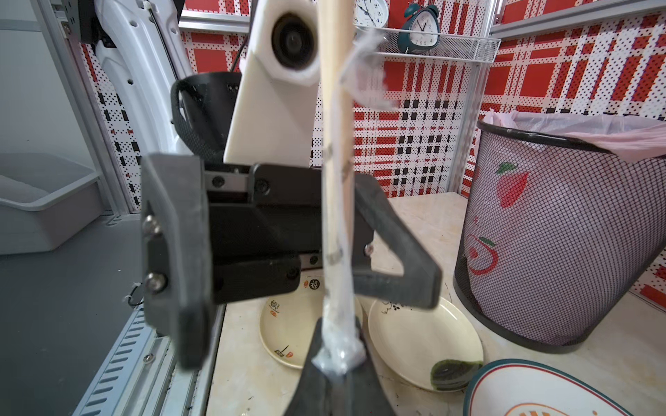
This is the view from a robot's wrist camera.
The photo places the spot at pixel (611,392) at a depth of 28.4cm.
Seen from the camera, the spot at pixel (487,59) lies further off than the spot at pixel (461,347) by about 34.6cm.
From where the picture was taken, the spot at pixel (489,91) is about 71.3cm away.
